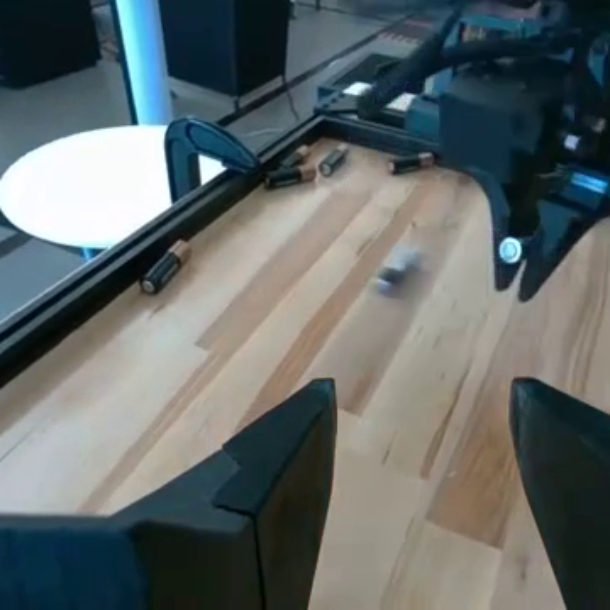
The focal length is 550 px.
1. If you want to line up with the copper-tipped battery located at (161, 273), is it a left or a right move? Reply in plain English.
Left for the copper-tipped battery located at (161, 273).
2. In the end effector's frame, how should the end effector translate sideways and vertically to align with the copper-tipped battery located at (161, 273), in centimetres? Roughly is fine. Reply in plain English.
To line the gripper up with the copper-tipped battery located at (161, 273) in its own frame, it should move 16 centimetres to the left and 5 centimetres down.
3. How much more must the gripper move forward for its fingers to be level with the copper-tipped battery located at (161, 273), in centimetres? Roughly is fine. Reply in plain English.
Approx. 26 centimetres.
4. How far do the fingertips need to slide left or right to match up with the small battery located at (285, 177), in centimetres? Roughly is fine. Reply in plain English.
For the small battery located at (285, 177): 10 centimetres to the left.
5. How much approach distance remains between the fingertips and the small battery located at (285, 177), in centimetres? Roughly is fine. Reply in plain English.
41 centimetres or so.
